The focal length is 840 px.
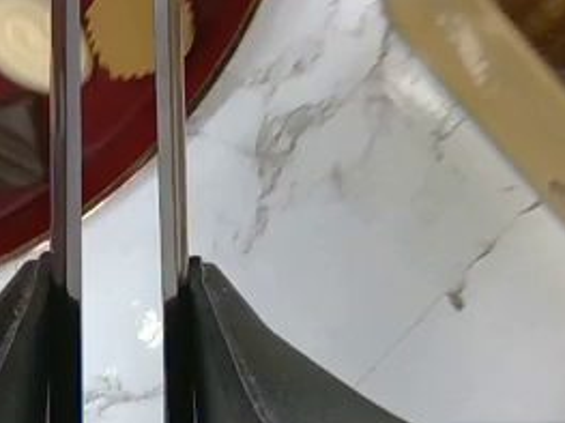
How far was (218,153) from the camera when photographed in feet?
0.833

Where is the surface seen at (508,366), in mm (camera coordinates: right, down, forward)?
(70, 48, 284)

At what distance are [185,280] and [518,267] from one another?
0.168 metres

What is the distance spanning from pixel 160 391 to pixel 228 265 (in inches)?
1.77

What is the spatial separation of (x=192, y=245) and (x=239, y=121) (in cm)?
4.0

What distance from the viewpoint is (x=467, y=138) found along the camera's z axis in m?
0.271

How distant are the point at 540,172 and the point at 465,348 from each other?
0.197ft

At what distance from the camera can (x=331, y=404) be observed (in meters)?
0.090

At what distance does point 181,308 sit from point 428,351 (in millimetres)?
159

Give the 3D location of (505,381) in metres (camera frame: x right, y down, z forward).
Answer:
(0.069, 0.053, 0.285)

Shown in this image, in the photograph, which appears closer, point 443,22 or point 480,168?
point 443,22

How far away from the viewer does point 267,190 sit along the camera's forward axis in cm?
25.9

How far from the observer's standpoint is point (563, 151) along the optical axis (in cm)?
23.7

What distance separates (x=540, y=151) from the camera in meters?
0.249

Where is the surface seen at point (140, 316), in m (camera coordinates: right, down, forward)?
(-0.043, 0.032, 0.255)

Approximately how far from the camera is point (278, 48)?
0.832 ft

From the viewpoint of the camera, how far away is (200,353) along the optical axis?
117 millimetres

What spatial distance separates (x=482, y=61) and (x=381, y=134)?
0.045m

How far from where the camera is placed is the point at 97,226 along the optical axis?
9.77 inches
